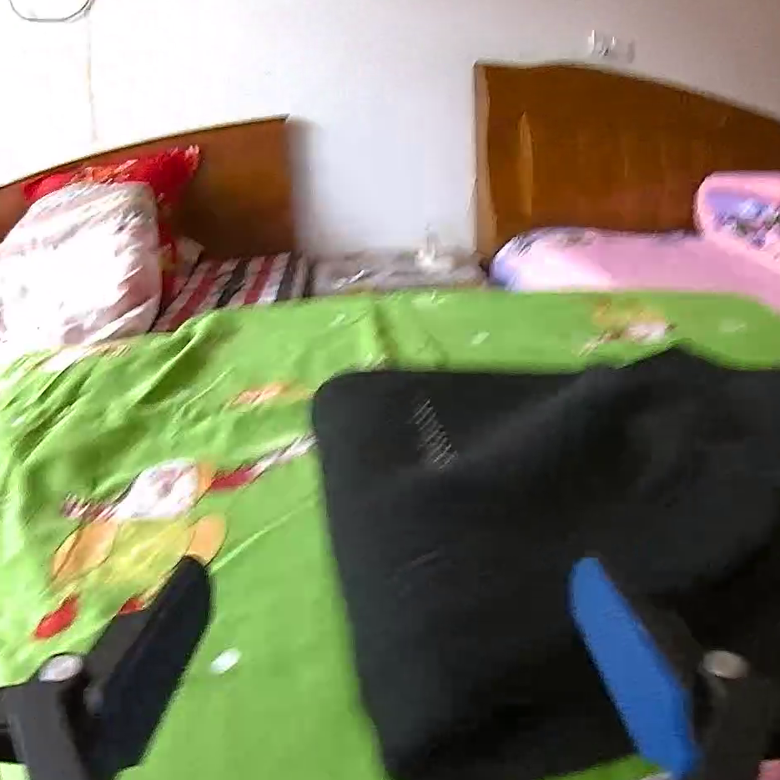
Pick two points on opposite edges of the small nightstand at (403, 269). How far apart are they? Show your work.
Physical size ≈ 50.0 cm
Opposite edges: (313, 275), (478, 265)
Apparent size = √((478 − 313)² + (275 − 265)²) = 165 px
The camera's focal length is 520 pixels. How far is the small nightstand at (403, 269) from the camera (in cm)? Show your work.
Distance from the camera = focal length × physical size ÷ apparent size = 520 × 50.0 ÷ 165 = 157.6 cm
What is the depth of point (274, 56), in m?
1.29
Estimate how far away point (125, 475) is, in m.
0.33
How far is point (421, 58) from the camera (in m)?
1.35
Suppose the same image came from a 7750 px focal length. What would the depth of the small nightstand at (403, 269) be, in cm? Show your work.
Distance from the camera = focal length × physical size ÷ apparent size = 7750 × 50.0 ÷ 165 = 2348.5 cm
